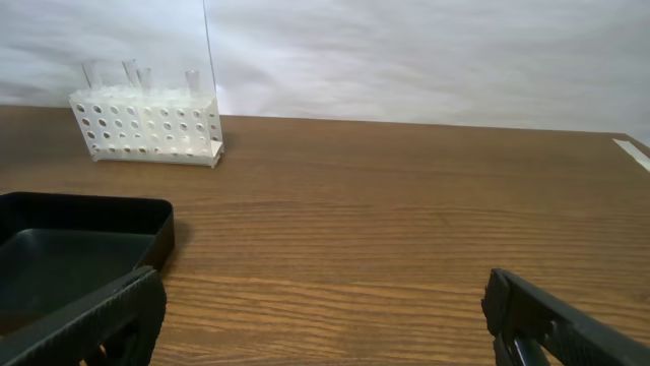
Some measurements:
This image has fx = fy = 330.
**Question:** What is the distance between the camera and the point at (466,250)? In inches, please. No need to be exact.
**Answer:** 14

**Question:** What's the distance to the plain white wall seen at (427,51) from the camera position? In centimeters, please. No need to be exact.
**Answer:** 55

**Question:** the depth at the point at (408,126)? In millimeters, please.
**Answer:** 615

